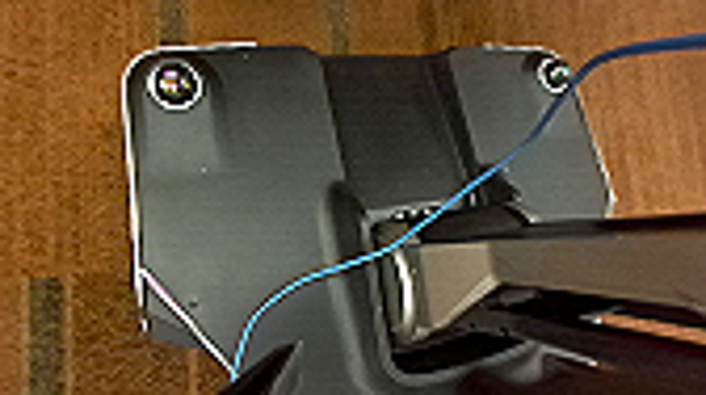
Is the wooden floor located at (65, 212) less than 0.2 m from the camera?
No.
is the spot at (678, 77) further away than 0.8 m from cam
Yes.
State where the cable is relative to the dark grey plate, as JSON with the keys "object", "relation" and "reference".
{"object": "blue cable", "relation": "across the front of", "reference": "dark grey plate"}
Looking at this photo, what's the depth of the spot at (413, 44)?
It's roughly 0.851 m from the lens.
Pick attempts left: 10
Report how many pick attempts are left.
10 attempts
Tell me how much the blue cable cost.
Can't tell from the photo.
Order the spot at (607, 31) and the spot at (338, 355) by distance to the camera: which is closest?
The spot at (338, 355) is closest.
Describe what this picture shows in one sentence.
A dark grey plate-like device with a round fitting at each upper corner sits over a brown wood-look surface, with a thin blue cable running across it and a grey-brown arm-like part at the right.
